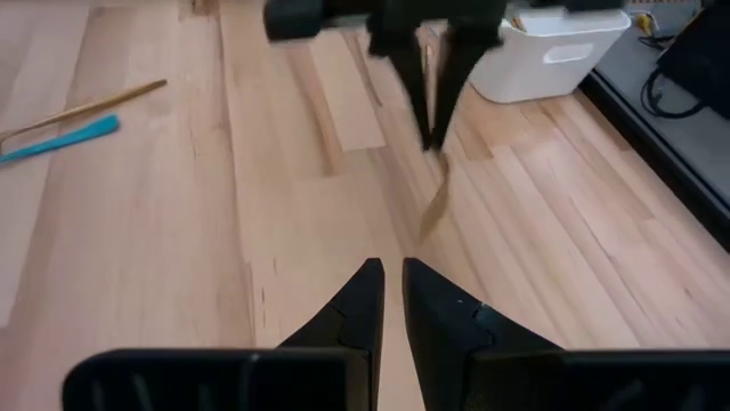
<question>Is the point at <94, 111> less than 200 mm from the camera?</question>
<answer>no</answer>
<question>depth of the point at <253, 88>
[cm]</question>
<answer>36.3 cm</answer>
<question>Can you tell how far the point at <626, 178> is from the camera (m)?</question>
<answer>0.347 m</answer>
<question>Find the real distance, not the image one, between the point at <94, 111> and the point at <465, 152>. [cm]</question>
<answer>33.7 cm</answer>
